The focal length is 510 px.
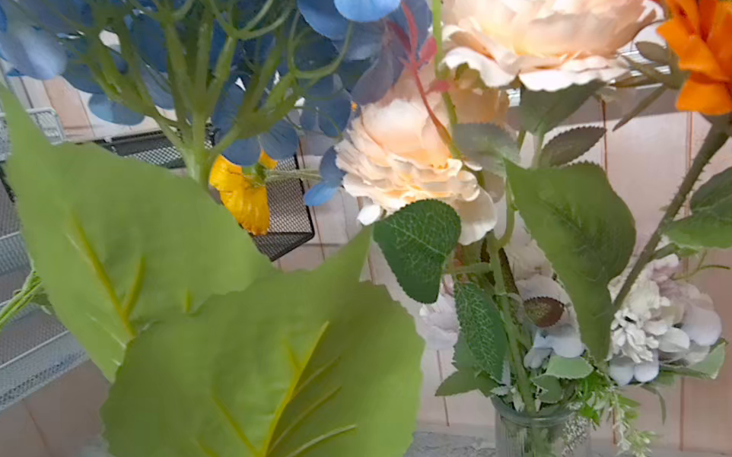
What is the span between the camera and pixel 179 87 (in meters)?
0.19

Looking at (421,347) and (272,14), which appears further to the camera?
(272,14)

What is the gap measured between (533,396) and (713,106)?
21.5 cm

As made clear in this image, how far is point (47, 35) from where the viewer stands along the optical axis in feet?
0.61

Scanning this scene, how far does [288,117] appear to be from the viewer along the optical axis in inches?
8.74

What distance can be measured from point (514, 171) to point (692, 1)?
6.9cm

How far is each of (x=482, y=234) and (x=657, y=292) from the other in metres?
0.10

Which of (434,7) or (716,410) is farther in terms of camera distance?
(716,410)

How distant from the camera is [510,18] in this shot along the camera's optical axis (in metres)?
0.15

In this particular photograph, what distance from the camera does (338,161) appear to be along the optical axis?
22.3 cm

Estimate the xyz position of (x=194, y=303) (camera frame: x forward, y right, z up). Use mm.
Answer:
(175, -54, -24)

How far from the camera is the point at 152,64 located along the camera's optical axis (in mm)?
190

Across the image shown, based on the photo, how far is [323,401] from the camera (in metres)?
0.17

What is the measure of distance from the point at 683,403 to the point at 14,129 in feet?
1.94

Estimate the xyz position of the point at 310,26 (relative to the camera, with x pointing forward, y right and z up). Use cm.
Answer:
(18.8, -1.7, 6.4)

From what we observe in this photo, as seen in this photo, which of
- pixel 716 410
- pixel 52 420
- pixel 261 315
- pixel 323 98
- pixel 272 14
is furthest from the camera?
pixel 52 420

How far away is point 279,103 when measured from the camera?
8.00 inches

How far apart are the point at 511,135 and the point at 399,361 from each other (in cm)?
8.5

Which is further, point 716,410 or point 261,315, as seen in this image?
point 716,410

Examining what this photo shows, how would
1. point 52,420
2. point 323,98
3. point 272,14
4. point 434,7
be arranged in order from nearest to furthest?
point 434,7
point 272,14
point 323,98
point 52,420

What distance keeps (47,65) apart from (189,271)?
0.08 m

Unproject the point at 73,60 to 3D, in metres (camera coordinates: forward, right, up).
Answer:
(0.197, -0.097, 0.052)

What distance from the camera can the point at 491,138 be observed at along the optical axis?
18.1cm
